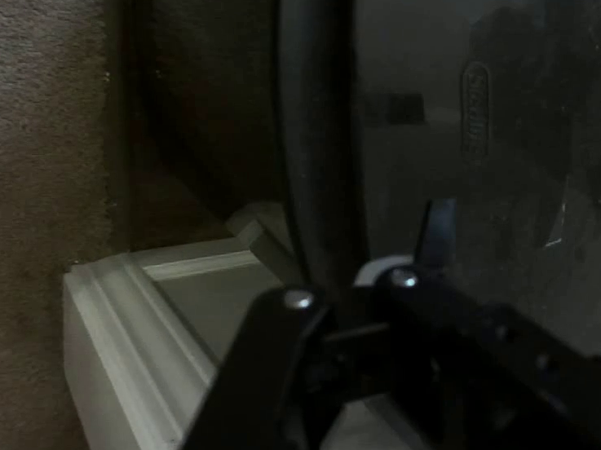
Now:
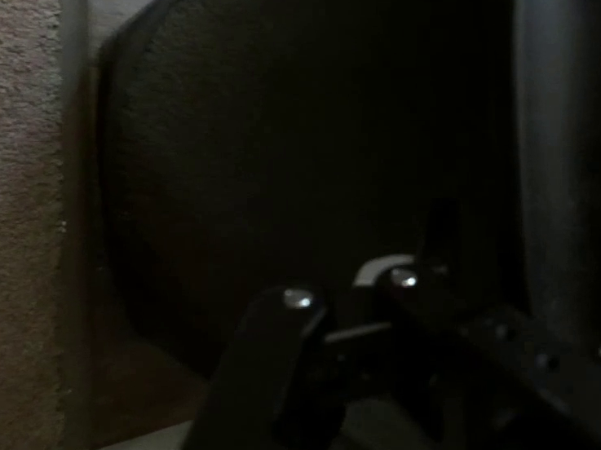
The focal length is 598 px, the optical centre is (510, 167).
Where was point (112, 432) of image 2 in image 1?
[148, 239]
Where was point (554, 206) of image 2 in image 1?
[301, 105]
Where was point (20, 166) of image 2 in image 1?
[72, 24]
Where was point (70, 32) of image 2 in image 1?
out of view
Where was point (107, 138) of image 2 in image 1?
[139, 7]
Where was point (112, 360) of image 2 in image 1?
[147, 186]
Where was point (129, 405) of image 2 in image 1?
[160, 221]
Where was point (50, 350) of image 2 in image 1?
[99, 172]
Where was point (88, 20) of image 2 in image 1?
out of view
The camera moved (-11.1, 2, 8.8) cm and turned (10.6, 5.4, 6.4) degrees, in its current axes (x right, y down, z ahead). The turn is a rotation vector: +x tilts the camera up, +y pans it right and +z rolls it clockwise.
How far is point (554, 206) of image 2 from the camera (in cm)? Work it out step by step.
Same point in image 1: (301, 105)
Lens distortion: small
With the camera's turn undone = (301, 105) rotated by (-10.6, -5.4, -6.4) degrees = (235, 244)
Parallax in x = 235 - 554 = -319 px
Pixels from centre = 235 - 510 = -275 px
Depth = (focal length × move right - pixels from centre × move ahead) / parallax = (598 × (-11.1) - (-275) × 8.8) / (-319) = (-6637.8 - (-2420)) / (-319) = -4217.8 / (-319) = 13.2 cm
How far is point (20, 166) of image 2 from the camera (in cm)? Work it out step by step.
Same point in image 1: (72, 24)
Lens distortion: small
With the camera's turn undone = (72, 24) rotated by (-10.6, -5.4, -6.4) degrees = (-19, 186)
Parallax in x = -19 - 20 = -39 px
Pixels from centre = -19 - 510 = -529 px
Depth = (focal length × move right - pixels from centre × move ahead) / parallax = (598 × (-11.1) - (-529) × 8.8) / (-39) = (-6637.8 - (-4655.2)) / (-39) = -1982.6 / (-39) = 50.8 cm
